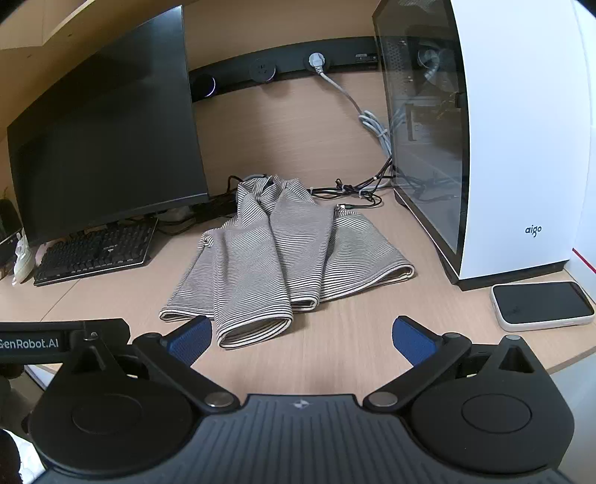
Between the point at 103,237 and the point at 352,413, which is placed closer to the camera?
the point at 352,413

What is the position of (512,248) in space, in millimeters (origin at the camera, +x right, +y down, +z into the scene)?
(250, -12, 264)

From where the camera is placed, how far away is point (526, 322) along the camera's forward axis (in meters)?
0.216

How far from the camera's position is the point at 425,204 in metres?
0.389

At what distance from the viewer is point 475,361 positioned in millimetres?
78

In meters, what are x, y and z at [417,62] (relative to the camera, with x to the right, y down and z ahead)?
(0.155, -0.261, 0.281)

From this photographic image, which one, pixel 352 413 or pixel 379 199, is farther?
pixel 379 199

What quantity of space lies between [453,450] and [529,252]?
34.7 cm

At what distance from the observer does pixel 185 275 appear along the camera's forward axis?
0.401m

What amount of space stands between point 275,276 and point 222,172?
1.402 feet

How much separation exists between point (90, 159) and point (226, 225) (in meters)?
0.369

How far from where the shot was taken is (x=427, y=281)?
326 mm

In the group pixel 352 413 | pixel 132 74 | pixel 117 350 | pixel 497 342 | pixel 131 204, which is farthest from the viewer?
pixel 131 204

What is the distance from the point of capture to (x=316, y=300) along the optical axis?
29.8 cm

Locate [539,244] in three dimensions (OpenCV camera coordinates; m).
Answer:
(0.303, -0.018, 0.259)

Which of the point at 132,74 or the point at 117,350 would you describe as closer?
the point at 117,350

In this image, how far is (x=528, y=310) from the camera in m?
0.228

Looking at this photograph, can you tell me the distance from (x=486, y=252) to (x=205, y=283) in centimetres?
36.8

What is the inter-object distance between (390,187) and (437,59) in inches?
15.77

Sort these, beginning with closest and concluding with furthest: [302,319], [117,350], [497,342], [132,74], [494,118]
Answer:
1. [117,350]
2. [494,118]
3. [497,342]
4. [302,319]
5. [132,74]

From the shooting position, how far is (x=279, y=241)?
418 mm

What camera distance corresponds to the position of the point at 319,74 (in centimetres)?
46.3

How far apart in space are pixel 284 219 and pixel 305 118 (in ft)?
0.870
